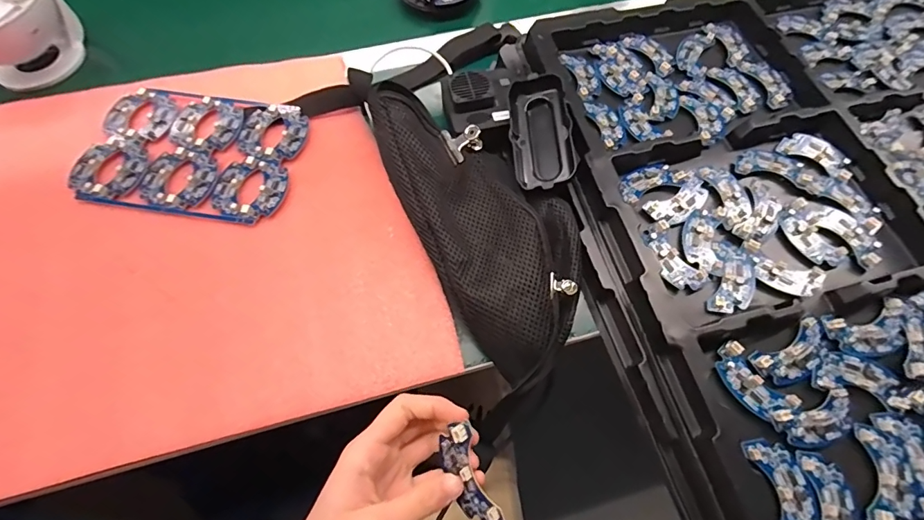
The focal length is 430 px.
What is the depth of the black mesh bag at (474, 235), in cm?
37.3
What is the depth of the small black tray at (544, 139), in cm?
40.5
